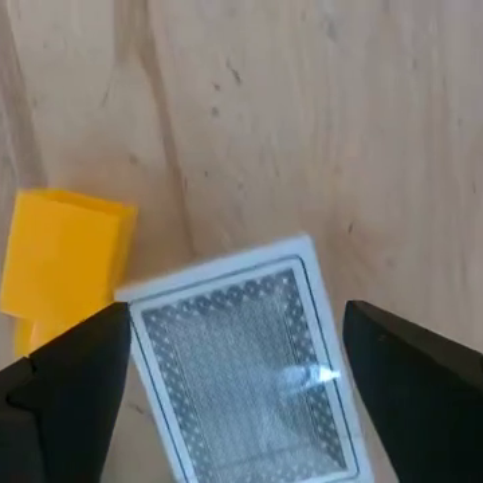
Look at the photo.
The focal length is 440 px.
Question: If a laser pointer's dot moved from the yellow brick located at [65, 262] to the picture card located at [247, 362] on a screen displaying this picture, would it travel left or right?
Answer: Right.

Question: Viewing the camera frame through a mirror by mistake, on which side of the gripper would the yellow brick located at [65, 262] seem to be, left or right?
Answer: Right.

